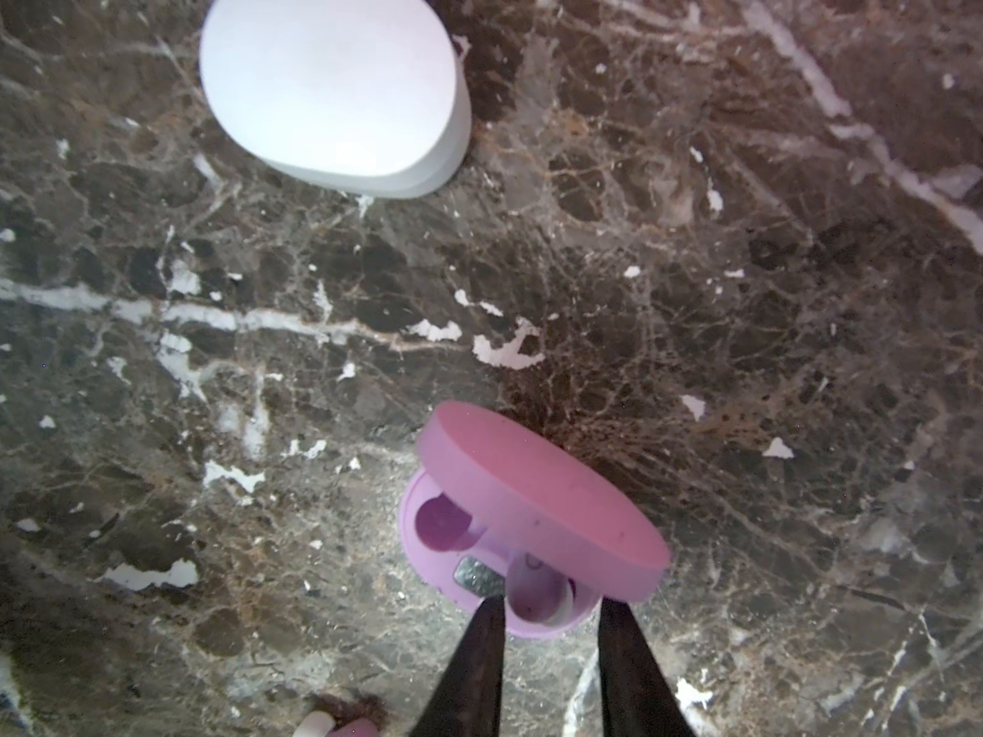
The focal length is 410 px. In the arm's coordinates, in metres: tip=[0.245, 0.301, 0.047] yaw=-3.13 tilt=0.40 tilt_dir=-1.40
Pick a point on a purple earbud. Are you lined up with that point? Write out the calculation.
Purple earbud: pixel (535, 590)
Where the gripper would land: (546, 592)
Error right in the image ≈ -0.003 m
Error up in the image ≈ 0.001 m
Image right, in the arm's axes = (cos(yaw), sin(yaw)) = (cos(-3.13), sin(-3.13)) = (-1.000, -0.012)
Image up, in the arm's axes = (-sin(yaw), cos(yaw)) = (0.012, -1.000)
Move = error right · image right + error up · image up = -0.003 · (-1.000, -0.012) + 0.001 · (0.012, -1.000) = (0.003, -0.001) m
New position = tip + move = (0.245, 0.301) + (0.003, -0.001) = (0.248, 0.300) m
Length of the move = √(0.003² + (-0.001)²) = 0.003 m
Lined up (within 0.02 m)? 0.003 < 0.02, so yes
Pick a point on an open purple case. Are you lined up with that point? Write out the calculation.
Open purple case: pixel (538, 504)
Where the gripper would land: (546, 592)
Error right in the image ≈ -0.001 m
Error up in the image ≈ 0.032 m
Image right, in the arm's axes = (cos(yaw), sin(yaw)) = (cos(-3.13), sin(-3.13)) = (-1.000, -0.012)
Image up, in the arm's axes = (-sin(yaw), cos(yaw)) = (0.012, -1.000)
Move = error right · image right + error up · image up = -0.001 · (-1.000, -0.012) + 0.032 · (0.012, -1.000) = (0.001, -0.032) m
New position = tip + move = (0.245, 0.301) + (0.001, -0.032) = (0.246, 0.269) m
Length of the move = √(0.001² + (-0.032)²) = 0.032 m
Lined up (within 0.02 m)? 0.032 ≥ 0.02, so no
